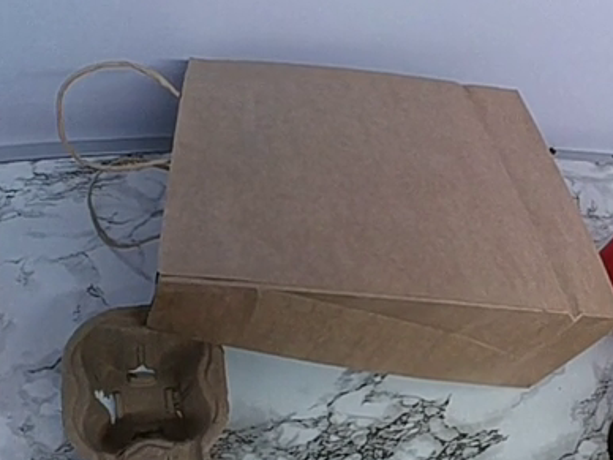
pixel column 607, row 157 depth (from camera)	26.5 in
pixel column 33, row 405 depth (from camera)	13.0 in
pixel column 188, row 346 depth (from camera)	13.6 in
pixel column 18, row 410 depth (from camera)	12.8 in
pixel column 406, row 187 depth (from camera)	13.2 in
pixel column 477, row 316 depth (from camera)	11.6 in
